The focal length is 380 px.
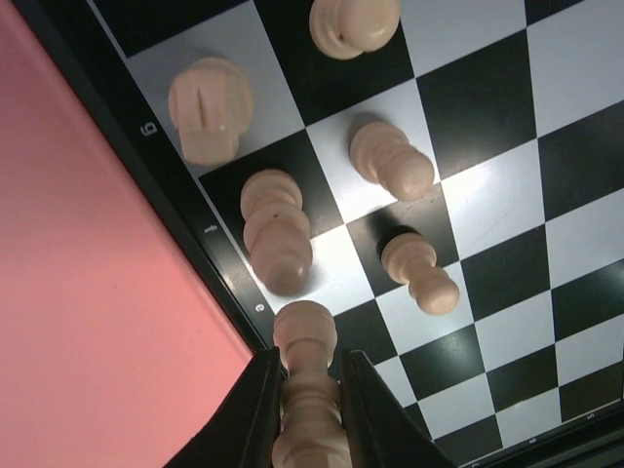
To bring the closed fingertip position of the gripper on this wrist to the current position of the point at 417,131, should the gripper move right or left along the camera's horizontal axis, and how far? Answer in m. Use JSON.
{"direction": "right", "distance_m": 0.030}

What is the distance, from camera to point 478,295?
0.14 metres

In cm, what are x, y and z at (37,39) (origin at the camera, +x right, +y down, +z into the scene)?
(-6.0, -4.4, 8.4)

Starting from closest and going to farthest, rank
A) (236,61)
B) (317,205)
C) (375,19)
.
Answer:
(375,19) < (236,61) < (317,205)

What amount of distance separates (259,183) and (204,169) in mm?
16

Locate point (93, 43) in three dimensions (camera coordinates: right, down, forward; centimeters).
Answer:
(-4.8, -4.3, 8.4)

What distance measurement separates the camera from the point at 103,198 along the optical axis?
0.11 metres

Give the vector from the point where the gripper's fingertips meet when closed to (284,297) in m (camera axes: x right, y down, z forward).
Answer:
(-0.009, -0.014, 0.030)

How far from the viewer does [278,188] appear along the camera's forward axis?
9.8 centimetres

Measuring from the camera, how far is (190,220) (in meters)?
0.11

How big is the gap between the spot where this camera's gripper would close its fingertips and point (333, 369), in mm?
53

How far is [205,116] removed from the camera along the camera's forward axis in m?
0.06

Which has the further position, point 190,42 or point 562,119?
point 562,119

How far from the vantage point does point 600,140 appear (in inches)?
4.63

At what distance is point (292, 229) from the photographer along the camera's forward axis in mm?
77

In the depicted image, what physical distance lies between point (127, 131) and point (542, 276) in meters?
0.15

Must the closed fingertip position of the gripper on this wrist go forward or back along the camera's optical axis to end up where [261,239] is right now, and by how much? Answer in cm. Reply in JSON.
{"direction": "back", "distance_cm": 1.9}

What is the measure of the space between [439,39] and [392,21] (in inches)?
1.37

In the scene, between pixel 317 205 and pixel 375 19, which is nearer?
pixel 375 19

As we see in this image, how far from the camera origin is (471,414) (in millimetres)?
174

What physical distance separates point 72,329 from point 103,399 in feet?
0.12

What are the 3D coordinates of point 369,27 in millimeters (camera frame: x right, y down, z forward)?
(11, -37, 68)

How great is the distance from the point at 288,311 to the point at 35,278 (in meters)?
0.08

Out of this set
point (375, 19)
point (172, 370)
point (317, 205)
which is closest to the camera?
point (375, 19)

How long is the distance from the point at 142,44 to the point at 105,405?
0.445ft

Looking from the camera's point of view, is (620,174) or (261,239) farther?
(620,174)

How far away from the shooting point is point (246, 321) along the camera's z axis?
0.13 meters
